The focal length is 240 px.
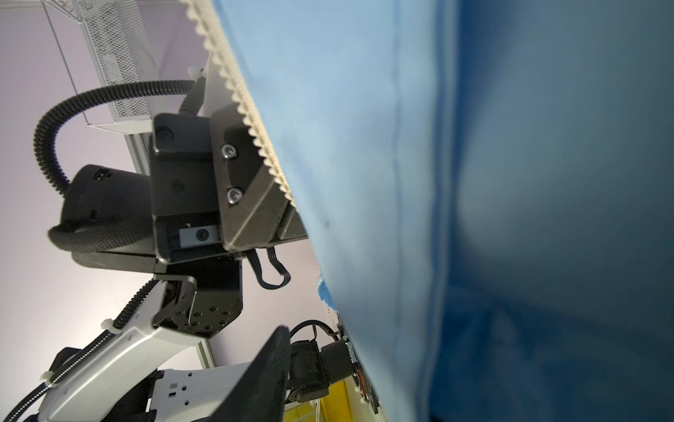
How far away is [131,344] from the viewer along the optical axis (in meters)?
0.23

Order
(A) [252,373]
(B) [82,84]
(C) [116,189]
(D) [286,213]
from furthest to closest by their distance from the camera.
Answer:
(B) [82,84] → (C) [116,189] → (D) [286,213] → (A) [252,373]

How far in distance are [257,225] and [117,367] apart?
27.2cm

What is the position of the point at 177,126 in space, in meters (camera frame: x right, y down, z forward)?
(-0.076, -0.033, 0.110)

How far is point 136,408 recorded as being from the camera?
1.008 feet

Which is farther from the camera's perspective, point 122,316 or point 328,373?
point 328,373

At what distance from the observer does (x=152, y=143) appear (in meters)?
0.11

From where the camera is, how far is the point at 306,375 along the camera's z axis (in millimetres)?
75

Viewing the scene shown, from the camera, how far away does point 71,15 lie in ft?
1.20

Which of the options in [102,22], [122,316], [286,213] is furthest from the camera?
[102,22]

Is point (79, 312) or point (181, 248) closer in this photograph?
point (181, 248)

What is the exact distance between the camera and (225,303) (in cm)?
21.3

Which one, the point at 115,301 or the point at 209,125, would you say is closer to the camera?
the point at 209,125

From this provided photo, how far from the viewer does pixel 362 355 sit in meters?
0.07

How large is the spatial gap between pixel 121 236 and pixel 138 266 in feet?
0.12

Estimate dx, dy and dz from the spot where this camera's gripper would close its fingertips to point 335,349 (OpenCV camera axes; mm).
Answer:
(-8, 220, 373)

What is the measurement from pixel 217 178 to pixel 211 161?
1.5 centimetres

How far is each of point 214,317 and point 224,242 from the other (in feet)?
0.50

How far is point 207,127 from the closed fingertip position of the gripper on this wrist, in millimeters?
109

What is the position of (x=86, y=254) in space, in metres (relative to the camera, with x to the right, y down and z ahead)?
(-0.171, 0.032, 0.159)

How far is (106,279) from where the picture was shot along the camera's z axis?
23.76 inches

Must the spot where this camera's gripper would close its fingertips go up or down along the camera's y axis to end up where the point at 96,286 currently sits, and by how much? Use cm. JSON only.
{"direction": "down", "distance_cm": 14.7}

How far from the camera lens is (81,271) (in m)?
0.59

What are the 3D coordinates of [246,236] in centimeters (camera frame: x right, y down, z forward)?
(-4.1, 1.3, 10.4)

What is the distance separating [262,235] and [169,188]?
4.6 cm

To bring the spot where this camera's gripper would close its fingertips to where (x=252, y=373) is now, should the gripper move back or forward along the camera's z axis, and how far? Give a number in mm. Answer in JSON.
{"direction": "back", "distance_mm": 31}

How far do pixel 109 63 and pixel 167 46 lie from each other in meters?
0.19
